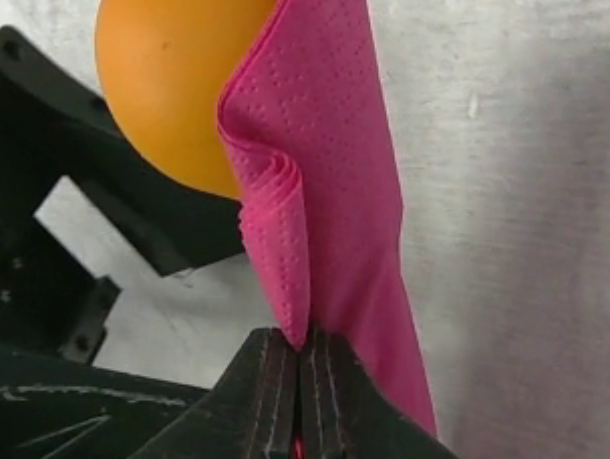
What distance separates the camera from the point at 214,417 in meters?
0.096

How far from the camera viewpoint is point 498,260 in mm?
212

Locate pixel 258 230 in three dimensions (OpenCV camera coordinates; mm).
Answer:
(-7, 0, 124)

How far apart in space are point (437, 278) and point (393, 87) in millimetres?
56

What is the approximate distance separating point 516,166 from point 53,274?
159 millimetres

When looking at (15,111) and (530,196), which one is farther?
(15,111)

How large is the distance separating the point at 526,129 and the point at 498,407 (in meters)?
0.077

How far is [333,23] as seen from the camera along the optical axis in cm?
11.9

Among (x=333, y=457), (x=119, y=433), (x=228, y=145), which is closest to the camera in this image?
(x=333, y=457)

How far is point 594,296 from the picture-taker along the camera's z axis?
7.61 inches

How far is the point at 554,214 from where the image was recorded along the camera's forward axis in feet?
0.647

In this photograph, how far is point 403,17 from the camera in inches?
8.69

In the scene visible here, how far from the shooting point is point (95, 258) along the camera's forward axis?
370 millimetres

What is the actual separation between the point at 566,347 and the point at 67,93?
17.1 centimetres

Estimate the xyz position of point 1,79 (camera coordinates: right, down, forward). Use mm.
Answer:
(-94, -47, 245)

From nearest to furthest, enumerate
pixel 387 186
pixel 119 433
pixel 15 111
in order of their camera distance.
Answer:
pixel 387 186 < pixel 119 433 < pixel 15 111

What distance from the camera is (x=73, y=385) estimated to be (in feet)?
0.597

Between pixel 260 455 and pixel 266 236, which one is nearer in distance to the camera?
pixel 260 455

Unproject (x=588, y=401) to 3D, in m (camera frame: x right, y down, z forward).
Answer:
(0.071, 0.043, 0.199)

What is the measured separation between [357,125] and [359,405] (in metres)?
0.047

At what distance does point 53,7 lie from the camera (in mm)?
359

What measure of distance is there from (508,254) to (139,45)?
124 millimetres

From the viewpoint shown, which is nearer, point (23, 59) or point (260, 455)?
point (260, 455)
